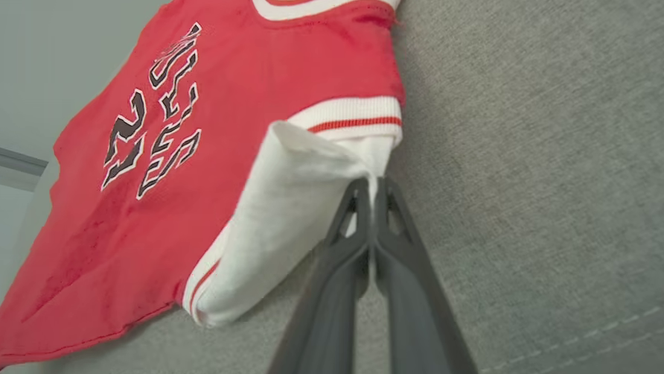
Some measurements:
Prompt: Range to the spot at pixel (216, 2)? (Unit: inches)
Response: 10.8 in

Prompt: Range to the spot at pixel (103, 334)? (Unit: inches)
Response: 10.3 in

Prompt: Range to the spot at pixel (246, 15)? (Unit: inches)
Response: 9.4 in

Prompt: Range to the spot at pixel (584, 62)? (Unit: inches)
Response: 4.5 in

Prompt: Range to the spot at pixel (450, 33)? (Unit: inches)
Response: 5.8 in

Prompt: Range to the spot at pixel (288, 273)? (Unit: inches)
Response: 6.5 in

